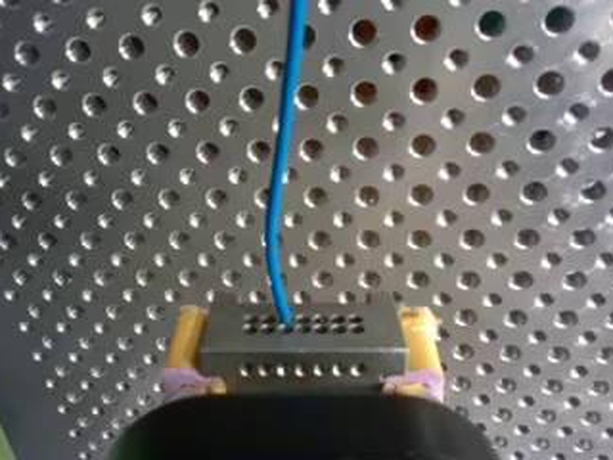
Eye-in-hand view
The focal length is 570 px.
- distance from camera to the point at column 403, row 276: 24.0 cm
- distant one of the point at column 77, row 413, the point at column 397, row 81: the point at column 77, row 413
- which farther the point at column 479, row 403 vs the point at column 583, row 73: the point at column 479, row 403
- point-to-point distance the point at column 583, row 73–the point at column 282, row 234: 12.1 cm
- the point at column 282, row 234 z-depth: 23.6 cm
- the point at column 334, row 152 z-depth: 21.4 cm
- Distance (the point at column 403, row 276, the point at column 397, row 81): 8.2 cm
